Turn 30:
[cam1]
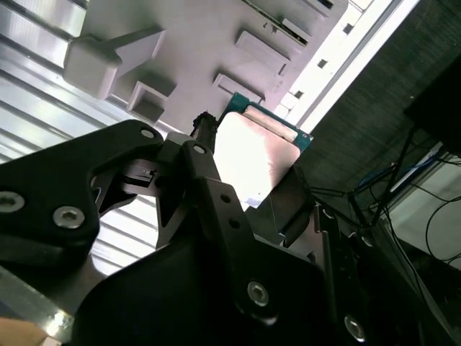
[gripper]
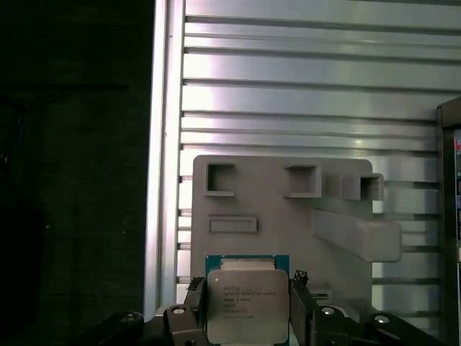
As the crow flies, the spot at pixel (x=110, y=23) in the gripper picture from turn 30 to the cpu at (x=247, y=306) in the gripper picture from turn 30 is 53 inches.
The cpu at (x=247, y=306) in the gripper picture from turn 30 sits 6 inches from the camera.
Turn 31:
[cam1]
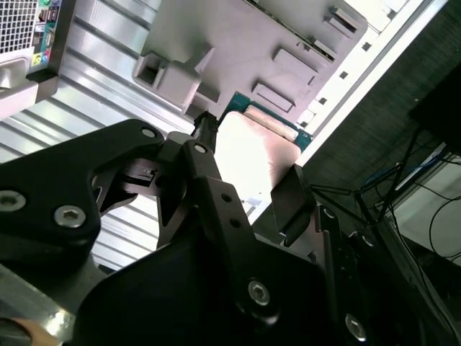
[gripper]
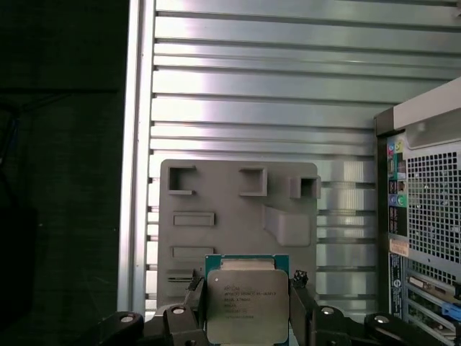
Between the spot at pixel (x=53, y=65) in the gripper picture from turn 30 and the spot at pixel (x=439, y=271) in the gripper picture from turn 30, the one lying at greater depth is the spot at pixel (x=53, y=65) in the gripper picture from turn 30.
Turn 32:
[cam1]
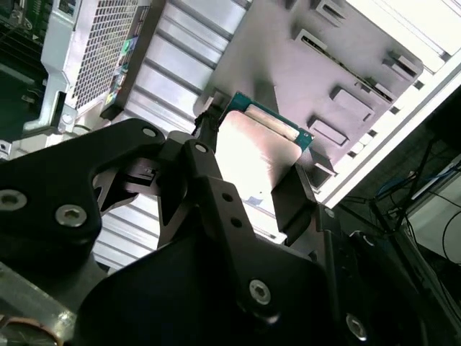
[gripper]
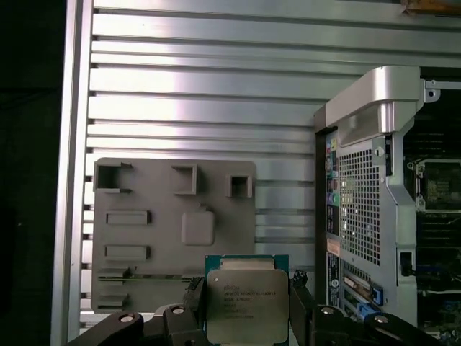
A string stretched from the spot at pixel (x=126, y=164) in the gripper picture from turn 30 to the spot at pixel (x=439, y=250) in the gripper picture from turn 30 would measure 42 inches.
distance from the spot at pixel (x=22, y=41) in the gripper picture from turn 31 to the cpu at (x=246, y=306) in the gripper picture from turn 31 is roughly 60 inches
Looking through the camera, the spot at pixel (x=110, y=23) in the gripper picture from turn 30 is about 46 inches away.
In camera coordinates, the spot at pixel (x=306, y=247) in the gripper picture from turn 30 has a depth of 13 inches.
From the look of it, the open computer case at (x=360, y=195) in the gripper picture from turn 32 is 12 inches from the camera.
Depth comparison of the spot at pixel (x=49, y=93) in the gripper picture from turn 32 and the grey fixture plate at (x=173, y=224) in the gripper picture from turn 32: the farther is the spot at pixel (x=49, y=93) in the gripper picture from turn 32.
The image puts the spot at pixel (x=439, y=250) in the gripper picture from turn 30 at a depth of 14 inches.
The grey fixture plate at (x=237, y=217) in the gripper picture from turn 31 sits 15 inches from the camera.
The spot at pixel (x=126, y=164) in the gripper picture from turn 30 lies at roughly 46 inches from the camera.
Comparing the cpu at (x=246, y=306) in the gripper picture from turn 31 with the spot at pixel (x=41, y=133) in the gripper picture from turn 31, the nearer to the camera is the cpu at (x=246, y=306) in the gripper picture from turn 31.
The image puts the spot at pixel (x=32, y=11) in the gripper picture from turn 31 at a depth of 48 inches.
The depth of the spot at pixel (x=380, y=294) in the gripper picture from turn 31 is 15 inches.
